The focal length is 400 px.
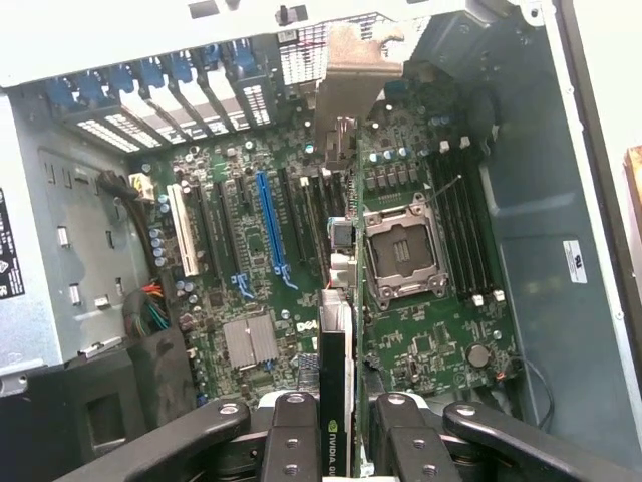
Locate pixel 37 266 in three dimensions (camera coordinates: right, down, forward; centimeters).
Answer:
(-16.6, 1.2, 22.9)

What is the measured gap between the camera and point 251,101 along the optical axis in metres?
0.313

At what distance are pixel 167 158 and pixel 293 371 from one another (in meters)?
0.236

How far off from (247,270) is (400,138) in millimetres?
195

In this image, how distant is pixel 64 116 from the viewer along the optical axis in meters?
0.270

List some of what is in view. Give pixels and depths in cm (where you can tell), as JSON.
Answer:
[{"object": "motherboard", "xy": [241, 301], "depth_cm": 37.4}, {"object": "CPU socket", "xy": [401, 247], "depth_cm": 37.7}, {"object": "gpu", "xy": [338, 342]}]

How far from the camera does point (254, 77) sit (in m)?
0.273

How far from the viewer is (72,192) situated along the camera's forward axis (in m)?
0.276

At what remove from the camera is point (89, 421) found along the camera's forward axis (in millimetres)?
234

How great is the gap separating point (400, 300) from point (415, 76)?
0.699 ft

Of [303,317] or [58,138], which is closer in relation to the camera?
[58,138]

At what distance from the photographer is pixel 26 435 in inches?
8.80

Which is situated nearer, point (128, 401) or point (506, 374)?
point (128, 401)

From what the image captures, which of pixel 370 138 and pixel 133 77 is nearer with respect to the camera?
pixel 133 77

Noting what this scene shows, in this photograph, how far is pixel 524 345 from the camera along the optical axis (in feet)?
1.214

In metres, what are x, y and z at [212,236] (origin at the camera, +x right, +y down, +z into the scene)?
(-0.101, -0.009, 0.371)

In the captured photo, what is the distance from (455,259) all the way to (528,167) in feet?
0.357

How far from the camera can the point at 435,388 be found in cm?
37.7
